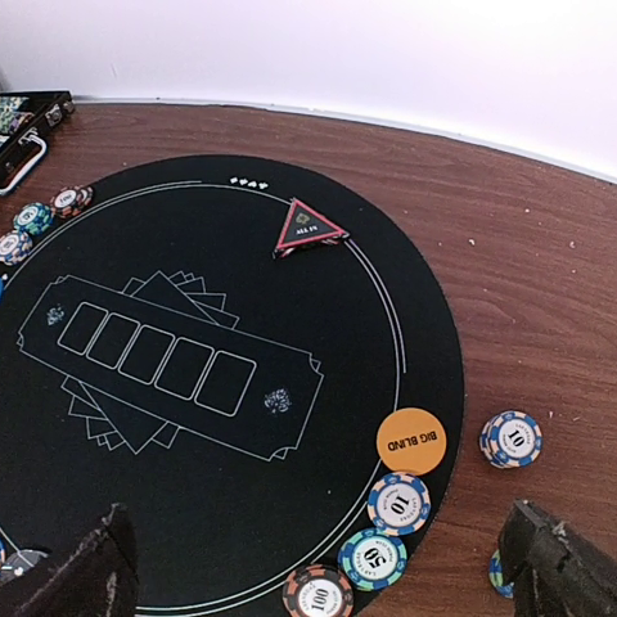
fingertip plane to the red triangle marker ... 31.2 cm.
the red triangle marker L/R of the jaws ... Left.
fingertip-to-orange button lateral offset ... Right: 6.2 cm.
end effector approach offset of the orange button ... 16.0 cm.
